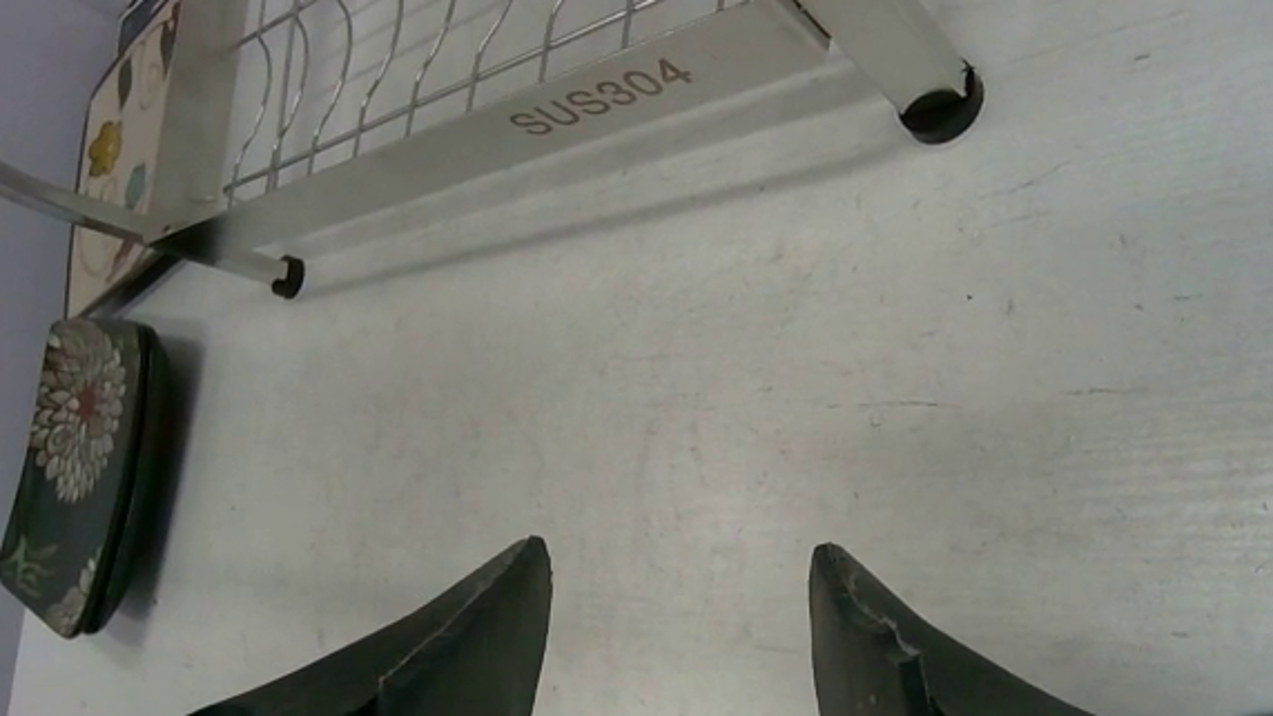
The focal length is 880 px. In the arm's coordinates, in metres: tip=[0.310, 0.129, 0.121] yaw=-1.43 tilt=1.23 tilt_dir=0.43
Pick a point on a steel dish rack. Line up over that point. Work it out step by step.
Steel dish rack: at (368, 63)
Spot straight below the gripper: (937, 606)
Gap right in the picture ≈ -0.292 m
Gap up in the picture ≈ 0.294 m
Picture right, in the arm's axes = (cos(yaw), sin(yaw)) = (cos(-1.43), sin(-1.43)) = (0.140, -0.990)
Picture up, in the arm's axes = (-sin(yaw), cos(yaw)) = (0.990, 0.140)
Move = gap right × picture right + gap up × picture up = -0.292 × (0.140, -0.990) + 0.294 × (0.990, 0.140) = (0.250, 0.330) m
New position = tip + move = (0.310, 0.129) + (0.250, 0.330) = (0.560, 0.459) m
Distance to move = √(0.250² + 0.330²) = 0.414 m
Lined up to begin with (within 0.02 m)? 0.414 ≥ 0.02, so no
